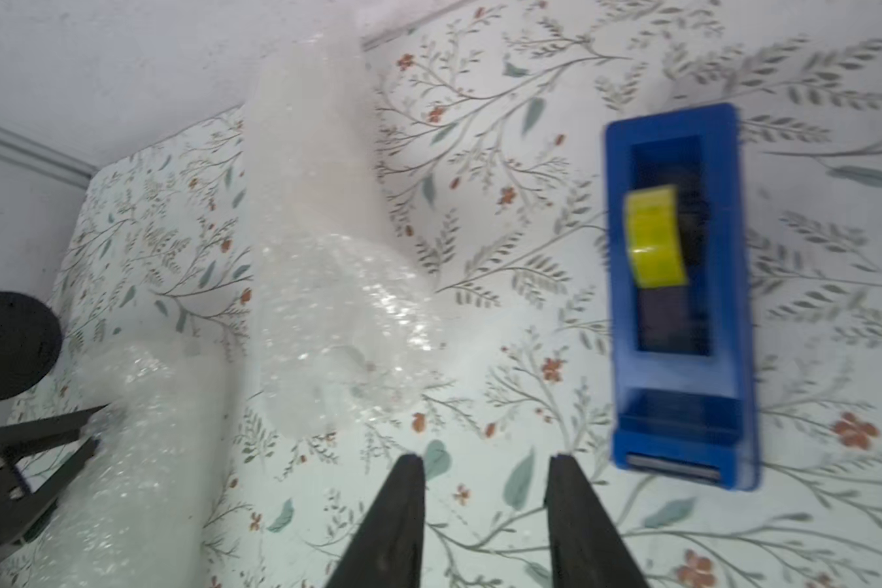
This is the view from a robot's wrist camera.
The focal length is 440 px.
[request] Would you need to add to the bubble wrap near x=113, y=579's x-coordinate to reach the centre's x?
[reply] yes
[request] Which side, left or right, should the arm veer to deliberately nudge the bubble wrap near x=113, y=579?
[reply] left
